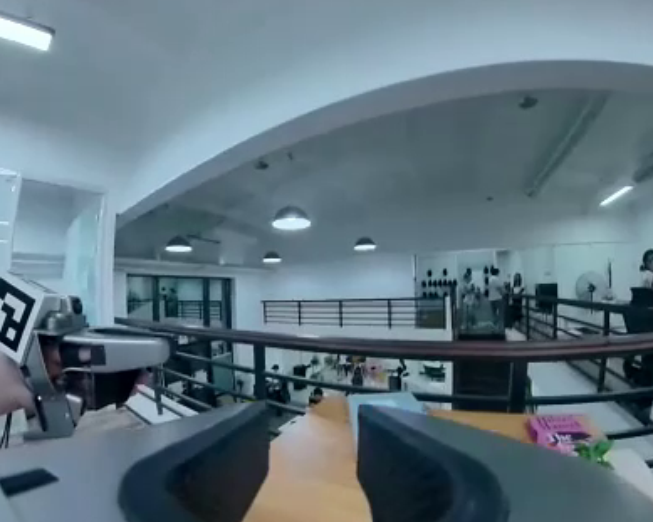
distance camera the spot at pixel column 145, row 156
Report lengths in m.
2.145 meters.
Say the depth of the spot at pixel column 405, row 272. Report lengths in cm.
644.7 centimeters.
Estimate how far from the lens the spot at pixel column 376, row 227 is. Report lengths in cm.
651.3 centimeters.
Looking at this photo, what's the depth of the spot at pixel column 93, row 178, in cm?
202.8 centimeters.
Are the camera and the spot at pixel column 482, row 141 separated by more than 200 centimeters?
Yes.
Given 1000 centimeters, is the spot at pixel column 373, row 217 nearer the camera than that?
Yes.
